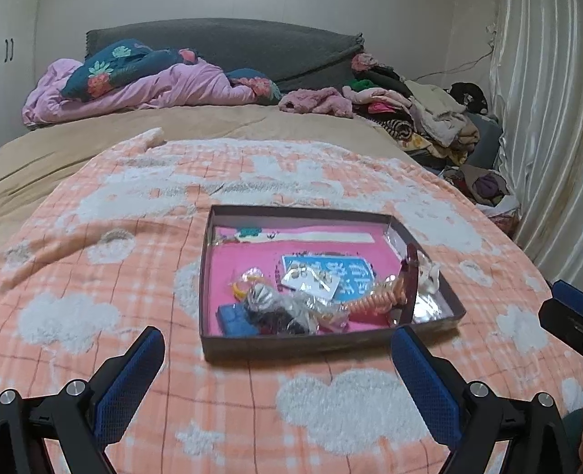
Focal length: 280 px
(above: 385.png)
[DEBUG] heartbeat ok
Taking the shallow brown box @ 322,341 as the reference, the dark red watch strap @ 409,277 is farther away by 6cm.
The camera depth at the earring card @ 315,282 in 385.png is 33cm.
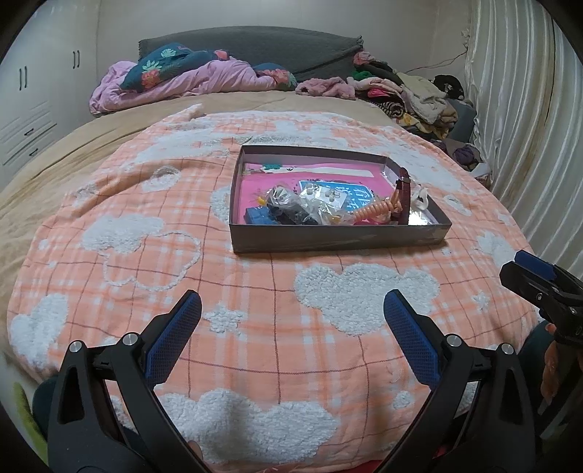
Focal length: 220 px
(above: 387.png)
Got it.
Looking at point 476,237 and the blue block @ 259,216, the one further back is point 476,237.
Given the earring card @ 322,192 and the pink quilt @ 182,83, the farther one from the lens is the pink quilt.
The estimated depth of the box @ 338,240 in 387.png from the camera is 25cm.
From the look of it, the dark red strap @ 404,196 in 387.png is 28cm from the camera.
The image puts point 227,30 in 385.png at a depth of 160cm.
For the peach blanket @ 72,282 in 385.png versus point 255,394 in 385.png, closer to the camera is point 255,394 in 385.png.
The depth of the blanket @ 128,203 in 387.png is 29cm.
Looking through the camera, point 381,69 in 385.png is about 174cm away.
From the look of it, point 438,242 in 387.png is 29cm from the camera.
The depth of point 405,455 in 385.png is 18cm.
